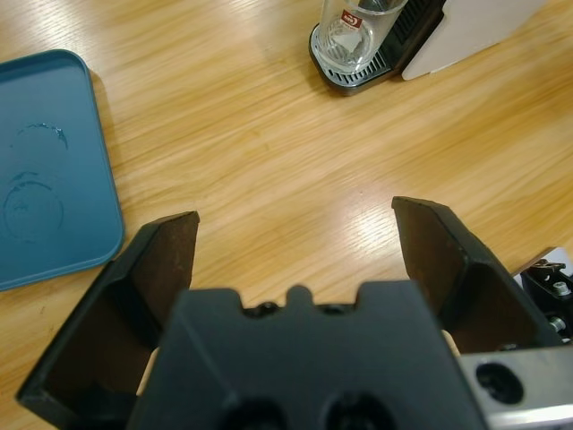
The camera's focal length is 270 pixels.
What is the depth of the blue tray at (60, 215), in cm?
28.7
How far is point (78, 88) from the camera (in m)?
0.282
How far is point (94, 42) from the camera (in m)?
0.290
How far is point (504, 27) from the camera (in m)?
0.299
